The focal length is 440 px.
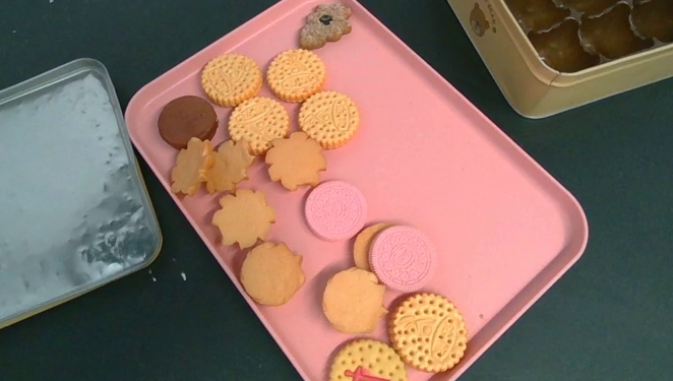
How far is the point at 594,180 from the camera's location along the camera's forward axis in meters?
0.332

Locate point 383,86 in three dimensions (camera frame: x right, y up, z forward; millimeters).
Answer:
(38, 84, 356)

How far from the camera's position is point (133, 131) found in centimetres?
33.6

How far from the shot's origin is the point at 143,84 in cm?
36.0

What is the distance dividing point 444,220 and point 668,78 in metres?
0.229

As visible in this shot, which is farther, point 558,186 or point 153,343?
point 558,186

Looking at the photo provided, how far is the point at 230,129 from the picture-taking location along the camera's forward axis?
331 mm

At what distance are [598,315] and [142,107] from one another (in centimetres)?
36.3

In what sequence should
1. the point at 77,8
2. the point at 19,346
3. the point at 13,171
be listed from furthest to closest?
the point at 77,8 > the point at 13,171 > the point at 19,346

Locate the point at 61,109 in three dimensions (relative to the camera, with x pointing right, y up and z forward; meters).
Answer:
(-0.221, 0.065, 0.343)

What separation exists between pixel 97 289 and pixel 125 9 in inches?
9.89

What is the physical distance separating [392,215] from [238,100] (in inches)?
5.88

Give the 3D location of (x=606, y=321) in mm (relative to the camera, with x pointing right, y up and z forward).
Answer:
(176, -85, 296)

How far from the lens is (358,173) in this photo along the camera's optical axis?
329 mm

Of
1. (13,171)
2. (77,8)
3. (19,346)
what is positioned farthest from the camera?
(77,8)

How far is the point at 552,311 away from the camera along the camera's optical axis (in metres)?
0.298

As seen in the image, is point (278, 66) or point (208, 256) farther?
point (278, 66)

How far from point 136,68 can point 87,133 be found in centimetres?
7.1

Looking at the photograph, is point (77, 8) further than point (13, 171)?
Yes

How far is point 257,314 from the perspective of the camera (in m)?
0.283

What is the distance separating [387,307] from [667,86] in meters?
0.292

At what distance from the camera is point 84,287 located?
0.966 feet

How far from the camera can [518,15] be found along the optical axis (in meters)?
0.348
